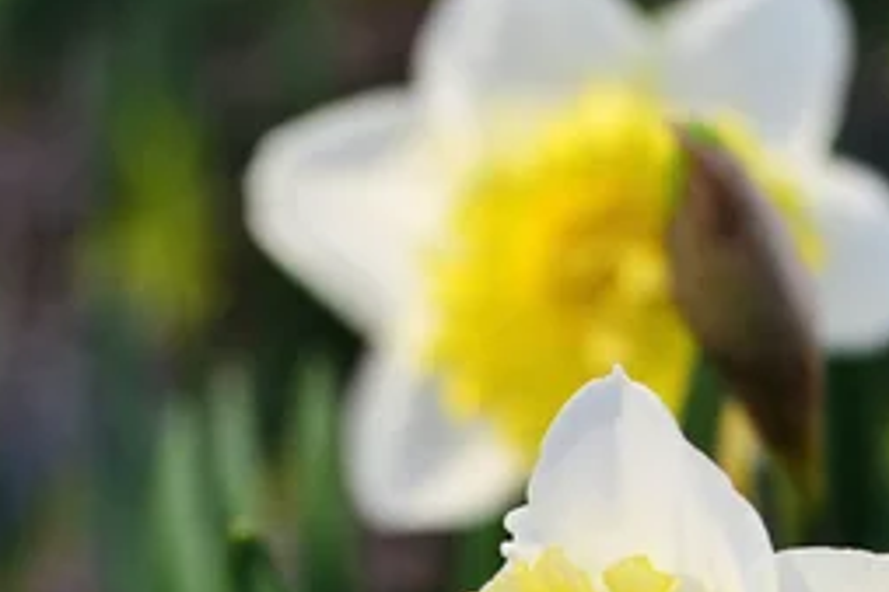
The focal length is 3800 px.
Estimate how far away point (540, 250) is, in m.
0.530
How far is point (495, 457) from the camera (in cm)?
55.5
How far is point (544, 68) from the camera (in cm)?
55.7
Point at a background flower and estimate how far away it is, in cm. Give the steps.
Location: (561, 204)
Edges: (344, 317), (848, 57)
Apparent span = √((848 − 344)² + (317 − 57)²) = 567 px
Actual span ≈ 8.2 cm
Depth = focal length × actual span ÷ apparent span = 3800 × 8.2 ÷ 567 = 55.0 cm
